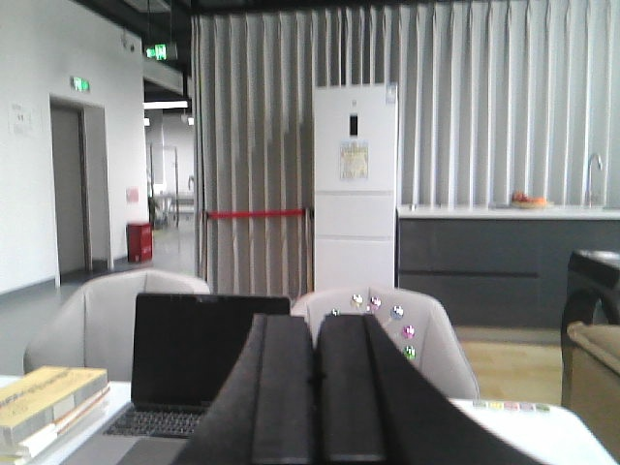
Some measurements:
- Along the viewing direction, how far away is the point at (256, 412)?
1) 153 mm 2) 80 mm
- 2
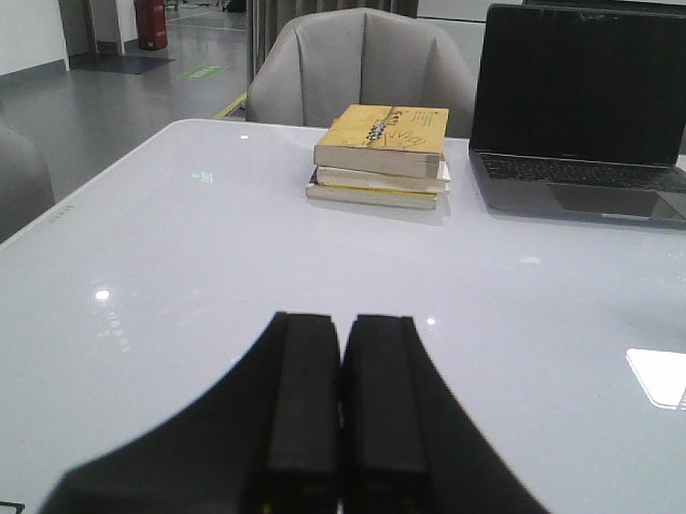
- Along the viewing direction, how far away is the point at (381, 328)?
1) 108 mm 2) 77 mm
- 1
